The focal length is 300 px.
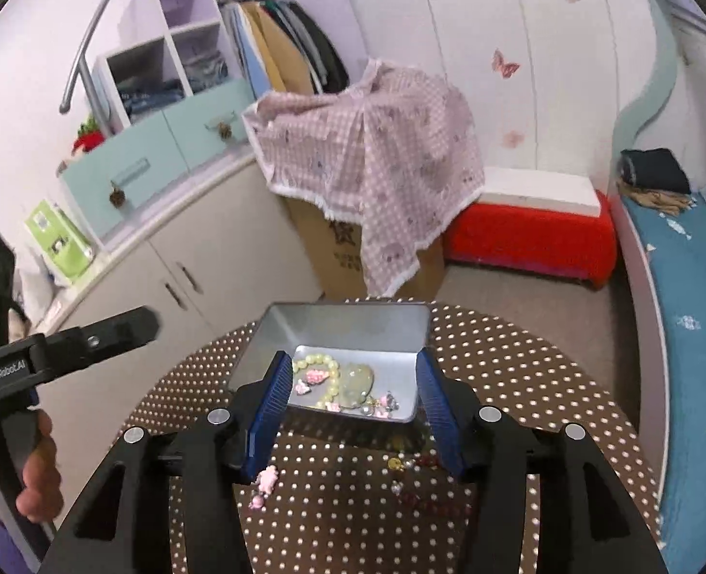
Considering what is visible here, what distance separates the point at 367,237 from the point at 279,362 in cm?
69.6

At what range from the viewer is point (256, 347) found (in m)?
0.24

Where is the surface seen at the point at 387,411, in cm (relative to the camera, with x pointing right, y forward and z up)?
(2.8, 22.7, -10.0)

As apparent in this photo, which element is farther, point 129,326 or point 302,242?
point 302,242

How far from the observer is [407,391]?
0.24 m

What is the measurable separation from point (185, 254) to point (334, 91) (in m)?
0.96

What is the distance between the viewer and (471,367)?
0.789ft

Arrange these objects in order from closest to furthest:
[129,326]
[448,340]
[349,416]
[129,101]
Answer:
1. [129,326]
2. [349,416]
3. [448,340]
4. [129,101]

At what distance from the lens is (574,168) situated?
40.35 inches

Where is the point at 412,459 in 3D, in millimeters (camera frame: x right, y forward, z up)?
(44, 193, -128)

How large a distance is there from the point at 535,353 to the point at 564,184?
1.18m

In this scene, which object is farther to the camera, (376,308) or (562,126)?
(562,126)

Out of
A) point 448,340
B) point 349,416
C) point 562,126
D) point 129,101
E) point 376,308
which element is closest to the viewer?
point 349,416

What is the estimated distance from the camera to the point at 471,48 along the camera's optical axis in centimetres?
90.3

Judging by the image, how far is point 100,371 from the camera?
23.05 inches

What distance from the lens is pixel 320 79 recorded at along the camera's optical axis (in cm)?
107.1

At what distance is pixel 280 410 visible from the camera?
3.81 inches

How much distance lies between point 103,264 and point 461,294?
134.2 cm

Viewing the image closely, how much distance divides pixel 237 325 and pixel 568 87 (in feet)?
5.39

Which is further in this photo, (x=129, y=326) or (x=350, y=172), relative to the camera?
(x=350, y=172)

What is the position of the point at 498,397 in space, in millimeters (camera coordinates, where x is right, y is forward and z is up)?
(118, 211, -89)

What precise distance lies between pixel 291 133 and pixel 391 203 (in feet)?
1.24

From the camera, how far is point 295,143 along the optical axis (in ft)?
2.71
